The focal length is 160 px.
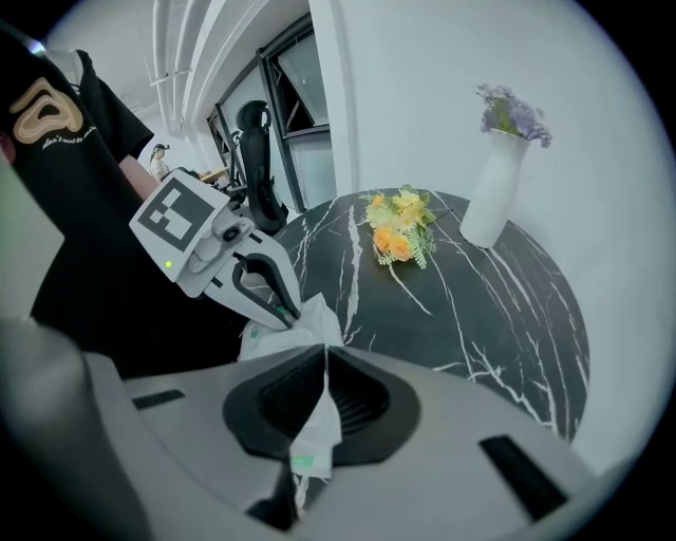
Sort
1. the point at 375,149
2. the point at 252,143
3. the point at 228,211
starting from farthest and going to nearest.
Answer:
1. the point at 252,143
2. the point at 375,149
3. the point at 228,211

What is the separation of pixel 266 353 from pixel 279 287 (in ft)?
0.25

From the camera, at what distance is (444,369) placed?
15.6 centimetres

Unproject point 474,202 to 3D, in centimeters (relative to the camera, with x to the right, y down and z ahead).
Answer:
(30.5, -14.6, 25.6)

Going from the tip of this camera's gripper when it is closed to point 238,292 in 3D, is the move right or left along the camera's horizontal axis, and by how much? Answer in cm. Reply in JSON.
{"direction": "left", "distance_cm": 9.1}

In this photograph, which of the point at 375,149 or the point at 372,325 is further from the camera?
the point at 375,149

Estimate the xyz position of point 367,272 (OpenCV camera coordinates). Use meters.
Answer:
(0.063, 0.002, 0.277)

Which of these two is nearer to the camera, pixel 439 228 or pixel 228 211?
pixel 228 211

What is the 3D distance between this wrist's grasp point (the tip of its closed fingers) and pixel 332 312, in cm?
8.5

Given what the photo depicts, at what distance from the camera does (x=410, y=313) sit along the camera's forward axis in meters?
0.21

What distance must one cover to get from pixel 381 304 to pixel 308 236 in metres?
0.24

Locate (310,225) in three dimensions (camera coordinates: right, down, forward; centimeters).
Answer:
(-5.7, -11.8, 40.6)

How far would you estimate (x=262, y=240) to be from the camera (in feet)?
0.58

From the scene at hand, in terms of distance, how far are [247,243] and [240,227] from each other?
26 millimetres

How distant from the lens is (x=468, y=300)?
209 millimetres

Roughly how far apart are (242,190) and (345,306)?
1.51 metres

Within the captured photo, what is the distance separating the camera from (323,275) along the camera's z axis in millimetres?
287

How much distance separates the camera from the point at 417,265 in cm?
27.1

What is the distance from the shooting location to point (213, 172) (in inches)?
67.53

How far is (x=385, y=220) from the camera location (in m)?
0.28

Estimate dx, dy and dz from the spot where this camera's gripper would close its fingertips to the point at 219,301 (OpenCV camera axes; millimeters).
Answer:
(-108, -21, 35)

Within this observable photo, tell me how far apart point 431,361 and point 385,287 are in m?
0.13

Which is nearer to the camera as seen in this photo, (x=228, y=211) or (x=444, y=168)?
(x=228, y=211)

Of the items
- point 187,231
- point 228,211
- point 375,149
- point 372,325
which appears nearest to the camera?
point 187,231

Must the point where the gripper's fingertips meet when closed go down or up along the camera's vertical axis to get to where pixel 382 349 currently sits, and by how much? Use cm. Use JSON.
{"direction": "down", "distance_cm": 4.9}

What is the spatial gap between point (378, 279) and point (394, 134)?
23.20 inches

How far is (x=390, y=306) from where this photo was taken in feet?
0.75
